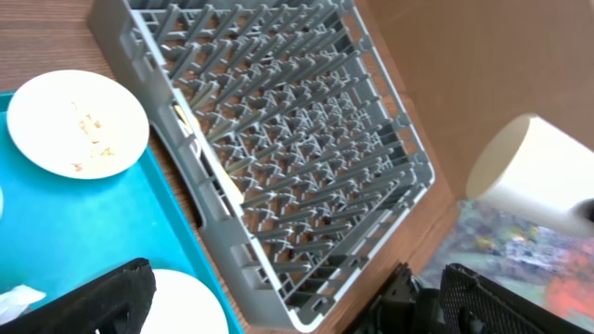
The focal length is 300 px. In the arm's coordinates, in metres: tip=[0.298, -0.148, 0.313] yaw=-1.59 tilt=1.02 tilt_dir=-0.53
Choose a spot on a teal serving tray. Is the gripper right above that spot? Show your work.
Teal serving tray: at (81, 225)
Spot straight below the gripper: (111, 281)
Offset right in the picture ~ -0.041 m
Offset up in the picture ~ 0.055 m
Picture right, in the arm's axes = (cos(yaw), sin(yaw)) = (cos(-1.59), sin(-1.59)) = (-0.019, -1.000)
Picture up, in the arm's axes = (-sin(yaw), cos(yaw)) = (1.000, -0.019)
Move = offset right * picture right + offset up * picture up = -0.041 * (-0.019, -1.000) + 0.055 * (1.000, -0.019) = (0.056, 0.040) m
Target = tip + move = (0.298, -0.148) + (0.056, 0.040) = (0.354, -0.108) m
Length of the move = sqrt(0.056**2 + 0.040**2) = 0.069 m
Lined up (within 0.02 m)? 0.069 >= 0.02, so no
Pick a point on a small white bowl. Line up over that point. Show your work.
Small white bowl: at (77, 121)
Spot straight below the gripper: (111, 281)
Offset right in the picture ~ -0.072 m
Offset up in the picture ~ 0.170 m
Picture right, in the arm's axes = (cos(yaw), sin(yaw)) = (cos(-1.59), sin(-1.59)) = (-0.019, -1.000)
Picture up, in the arm's axes = (-sin(yaw), cos(yaw)) = (1.000, -0.019)
Move = offset right * picture right + offset up * picture up = -0.072 * (-0.019, -1.000) + 0.170 * (1.000, -0.019) = (0.171, 0.069) m
Target = tip + move = (0.298, -0.148) + (0.171, 0.069) = (0.469, -0.079) m
Length of the move = sqrt(0.171**2 + 0.069**2) = 0.184 m
Lined up already (within 0.02 m)? 0.184 >= 0.02, so no
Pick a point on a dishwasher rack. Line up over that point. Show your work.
Dishwasher rack: at (308, 174)
Spot straight below the gripper: (111, 281)
Offset right in the picture ~ 0.271 m
Offset up in the picture ~ 0.187 m
Picture right, in the arm's axes = (cos(yaw), sin(yaw)) = (cos(-1.59), sin(-1.59)) = (-0.019, -1.000)
Picture up, in the arm's axes = (-sin(yaw), cos(yaw)) = (1.000, -0.019)
Move = offset right * picture right + offset up * picture up = 0.271 * (-0.019, -1.000) + 0.187 * (1.000, -0.019) = (0.182, -0.275) m
Target = tip + move = (0.298, -0.148) + (0.182, -0.275) = (0.480, -0.423) m
Length of the move = sqrt(0.182**2 + (-0.275)**2) = 0.330 m
Lined up already (within 0.02 m)? 0.330 >= 0.02, so no
